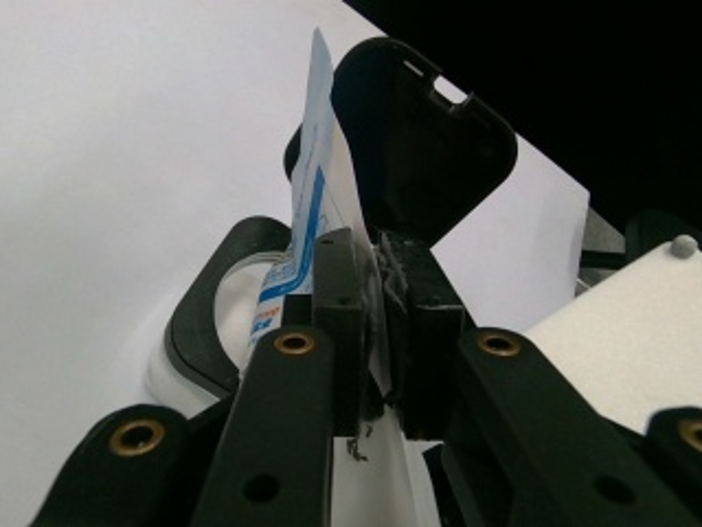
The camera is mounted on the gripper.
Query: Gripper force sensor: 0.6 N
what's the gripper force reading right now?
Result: The gripper force sensor reads 0.6 N.
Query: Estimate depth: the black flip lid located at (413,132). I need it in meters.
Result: 0.175 m
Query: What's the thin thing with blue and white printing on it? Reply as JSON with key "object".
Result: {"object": "printed packet"}
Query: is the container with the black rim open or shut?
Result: open
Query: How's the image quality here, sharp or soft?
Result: It's a bit soft and grainy, with low resolution.
